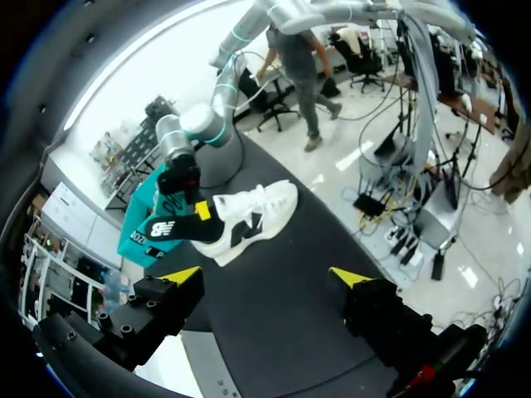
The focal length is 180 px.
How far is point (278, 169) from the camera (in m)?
0.567
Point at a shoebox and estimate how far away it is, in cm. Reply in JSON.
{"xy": [146, 205], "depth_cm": 81.4}
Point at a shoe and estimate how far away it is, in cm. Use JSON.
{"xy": [255, 215], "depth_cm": 39.5}
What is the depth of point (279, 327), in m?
0.288
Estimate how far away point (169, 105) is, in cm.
214.9
